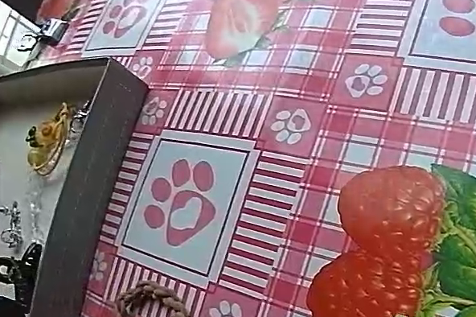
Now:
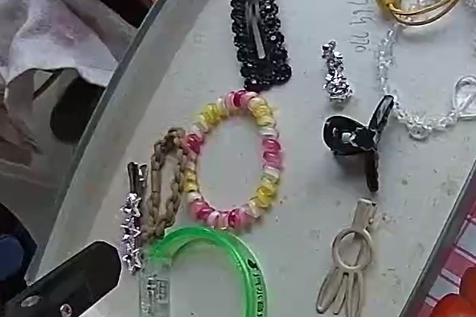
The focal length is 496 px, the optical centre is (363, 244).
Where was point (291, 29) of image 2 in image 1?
[0, 196]
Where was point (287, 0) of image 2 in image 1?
[1, 173]
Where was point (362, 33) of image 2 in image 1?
[29, 189]
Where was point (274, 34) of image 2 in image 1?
out of view
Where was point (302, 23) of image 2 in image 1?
[5, 191]
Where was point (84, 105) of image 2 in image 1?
out of view
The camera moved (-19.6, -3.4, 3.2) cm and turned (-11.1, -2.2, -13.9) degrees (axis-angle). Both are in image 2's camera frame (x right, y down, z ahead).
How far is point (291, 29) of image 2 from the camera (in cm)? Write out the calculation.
In image 1: (0, 196)
Lens distortion: too large to triangulate
Depth by eye ≈ 25.5 cm
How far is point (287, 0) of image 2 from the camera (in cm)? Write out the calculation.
In image 1: (1, 173)
Lens distortion: too large to triangulate
Depth by eye ≈ 26.0 cm
